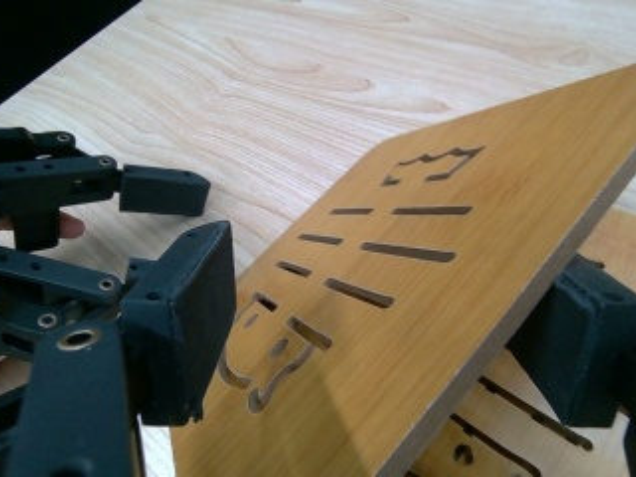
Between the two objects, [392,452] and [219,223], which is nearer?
[392,452]

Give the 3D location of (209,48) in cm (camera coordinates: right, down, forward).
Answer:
(-8.1, -14.2, 32.3)

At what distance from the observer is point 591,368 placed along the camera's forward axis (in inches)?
2.63

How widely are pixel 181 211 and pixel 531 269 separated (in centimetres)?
18.3

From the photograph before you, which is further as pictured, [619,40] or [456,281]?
[619,40]

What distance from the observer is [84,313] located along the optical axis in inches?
5.96

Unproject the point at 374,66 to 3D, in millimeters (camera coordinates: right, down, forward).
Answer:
(34, -102, 256)

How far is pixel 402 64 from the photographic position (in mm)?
250

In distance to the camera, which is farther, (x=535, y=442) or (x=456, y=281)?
(x=535, y=442)

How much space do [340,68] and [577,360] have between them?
23.4 cm

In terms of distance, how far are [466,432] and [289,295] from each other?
0.226 feet

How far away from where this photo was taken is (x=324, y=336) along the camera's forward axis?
0.309 feet

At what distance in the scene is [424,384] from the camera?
2.58 inches

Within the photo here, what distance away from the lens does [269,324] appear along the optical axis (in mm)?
126

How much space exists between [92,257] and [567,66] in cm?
26.5

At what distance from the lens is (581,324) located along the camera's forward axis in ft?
0.219

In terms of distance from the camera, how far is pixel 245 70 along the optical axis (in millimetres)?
293

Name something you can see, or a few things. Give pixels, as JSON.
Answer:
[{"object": "board", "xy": [503, 199]}]
